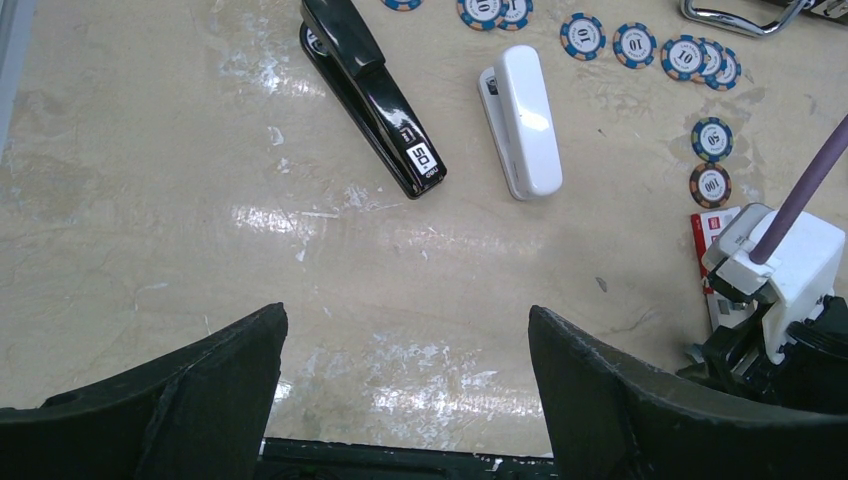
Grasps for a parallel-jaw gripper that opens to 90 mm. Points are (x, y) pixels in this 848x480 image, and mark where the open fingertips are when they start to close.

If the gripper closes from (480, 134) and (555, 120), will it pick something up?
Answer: Yes

